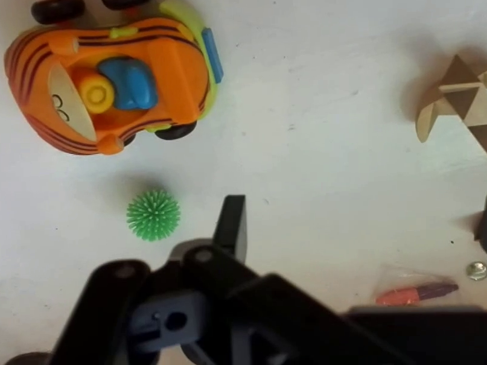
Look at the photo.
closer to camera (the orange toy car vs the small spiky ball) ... the orange toy car
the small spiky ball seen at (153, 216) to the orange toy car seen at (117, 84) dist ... 4 inches
